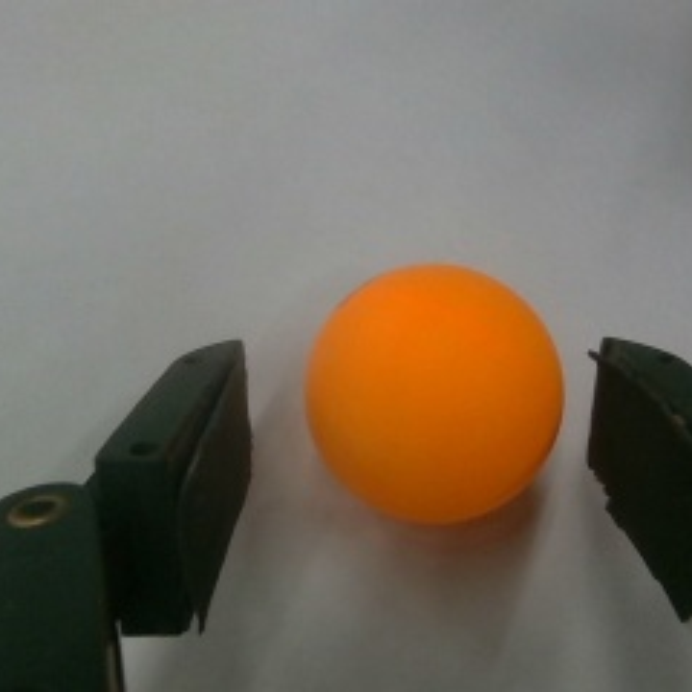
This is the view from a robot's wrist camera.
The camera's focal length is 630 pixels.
Q1. Find the depth of the white worktop. A rough figure will do. Tell me briefly.
A1. Estimated at 6 inches.

Q2. I'm wondering whether the orange ball is less wide than 4 inches. Yes or no?
A2. yes

Q3. Estimate depth: the orange ball. A rough figure will do. Tell me briefly.
A3. Looks like 3 inches.

